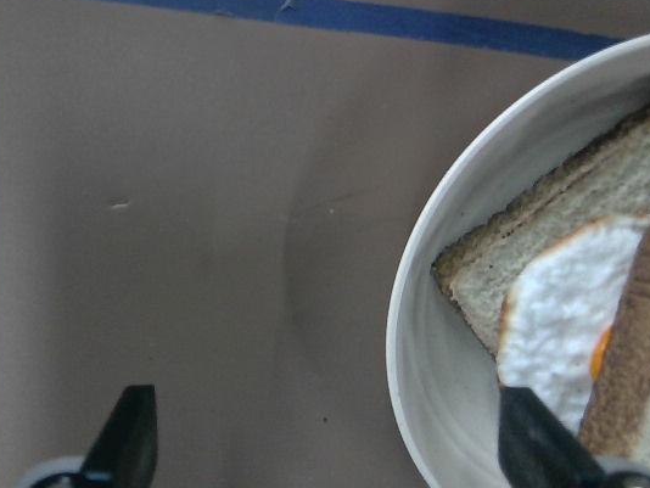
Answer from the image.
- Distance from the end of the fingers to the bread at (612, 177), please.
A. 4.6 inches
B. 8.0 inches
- A
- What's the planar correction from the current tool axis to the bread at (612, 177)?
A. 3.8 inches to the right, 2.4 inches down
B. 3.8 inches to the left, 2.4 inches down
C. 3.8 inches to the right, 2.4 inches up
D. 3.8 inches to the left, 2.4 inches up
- C
